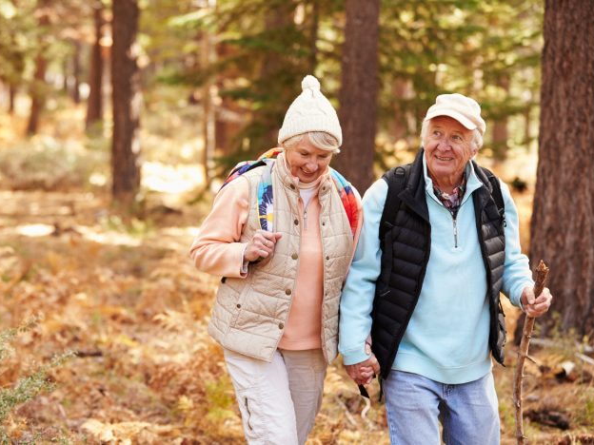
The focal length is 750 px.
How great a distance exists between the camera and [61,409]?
5.65 m

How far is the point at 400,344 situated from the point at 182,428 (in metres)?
2.55

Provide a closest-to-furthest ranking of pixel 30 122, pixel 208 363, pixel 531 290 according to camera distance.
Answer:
pixel 531 290, pixel 208 363, pixel 30 122

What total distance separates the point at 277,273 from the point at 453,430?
3.84ft

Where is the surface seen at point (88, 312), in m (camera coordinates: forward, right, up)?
(8.22, -2.30, -0.99)

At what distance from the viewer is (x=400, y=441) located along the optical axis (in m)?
3.60

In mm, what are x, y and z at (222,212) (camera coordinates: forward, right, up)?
(3718, -372, 50)

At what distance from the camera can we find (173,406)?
5.99 m

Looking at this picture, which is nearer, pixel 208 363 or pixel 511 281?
pixel 511 281

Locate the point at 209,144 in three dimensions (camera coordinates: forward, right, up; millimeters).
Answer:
(19165, -2234, 2014)

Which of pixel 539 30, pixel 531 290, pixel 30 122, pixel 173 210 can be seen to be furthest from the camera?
pixel 30 122

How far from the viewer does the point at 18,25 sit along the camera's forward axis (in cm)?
2416

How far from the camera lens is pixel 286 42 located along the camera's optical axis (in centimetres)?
1076

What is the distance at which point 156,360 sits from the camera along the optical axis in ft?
21.9

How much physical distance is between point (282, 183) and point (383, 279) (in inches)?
27.1

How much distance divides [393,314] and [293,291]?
1.66 feet

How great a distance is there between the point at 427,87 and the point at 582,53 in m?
4.40

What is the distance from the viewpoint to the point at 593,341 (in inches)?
254

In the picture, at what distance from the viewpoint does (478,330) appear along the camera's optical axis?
12.0ft

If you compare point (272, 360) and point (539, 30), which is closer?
point (272, 360)

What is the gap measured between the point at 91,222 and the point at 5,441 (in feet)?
35.5

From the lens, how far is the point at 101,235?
13263 mm

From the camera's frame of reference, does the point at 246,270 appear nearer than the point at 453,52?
Yes
